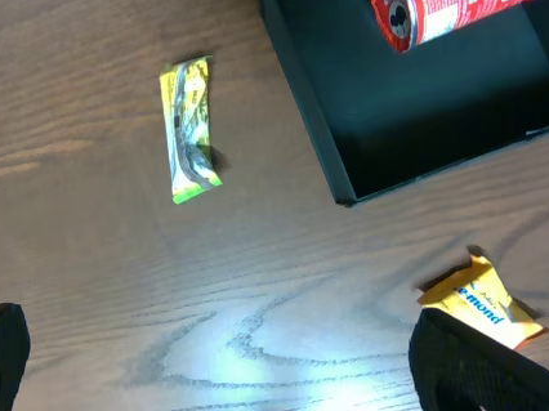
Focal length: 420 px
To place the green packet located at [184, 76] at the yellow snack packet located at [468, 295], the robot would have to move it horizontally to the right in the image.
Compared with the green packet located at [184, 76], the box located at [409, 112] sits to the right in the photo.
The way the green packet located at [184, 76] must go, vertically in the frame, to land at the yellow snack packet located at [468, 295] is down.
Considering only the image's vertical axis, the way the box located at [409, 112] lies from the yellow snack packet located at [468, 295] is up.
